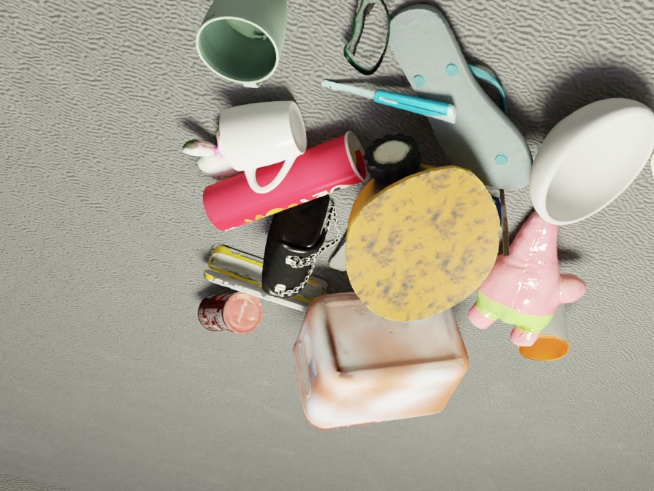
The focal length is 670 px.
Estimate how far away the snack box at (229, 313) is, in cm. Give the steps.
Edges: (197, 313), (262, 313)
Physical size ≈ 11.4 cm
Apparent size = 262 - 197 = 65 px
Depth = focal length * physical size / apparent size = 670 * 11.4 / 65 = 117.5 cm
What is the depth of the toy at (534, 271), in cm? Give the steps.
Edges: (556, 225), (479, 328)
Physical size ≈ 19.6 cm
Apparent size = sqrt((556 - 479)^2 + (328 - 225)^2) = 129 px
Depth = focal length * physical size / apparent size = 670 * 19.6 / 129 = 101.8 cm
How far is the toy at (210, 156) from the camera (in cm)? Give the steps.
Edges: (191, 139), (227, 177)
Physical size ≈ 7.2 cm
Apparent size = sqrt((227 - 191)^2 + (177 - 139)^2) = 52 px
Depth = focal length * physical size / apparent size = 670 * 7.2 / 52 = 92.8 cm
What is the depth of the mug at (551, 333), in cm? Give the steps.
Edges: (564, 306), (519, 352)
Physical size ≈ 10.7 cm
Apparent size = sqrt((564 - 519)^2 + (352 - 306)^2) = 64 px
Depth = focal length * physical size / apparent size = 670 * 10.7 / 64 = 112.0 cm
